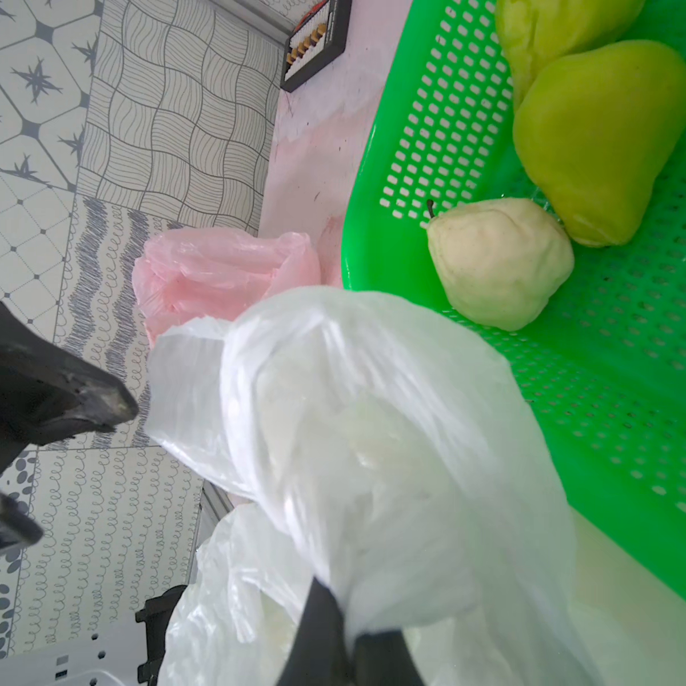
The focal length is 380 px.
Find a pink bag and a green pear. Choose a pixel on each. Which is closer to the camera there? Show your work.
Pink bag: at (204, 272), depth ≈ 38.7 cm
Green pear: at (604, 112), depth ≈ 17.0 cm
Depths: 17.0 < 38.7
Answer: green pear
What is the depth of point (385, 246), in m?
0.27
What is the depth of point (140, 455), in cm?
64.6
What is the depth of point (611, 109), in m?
0.17
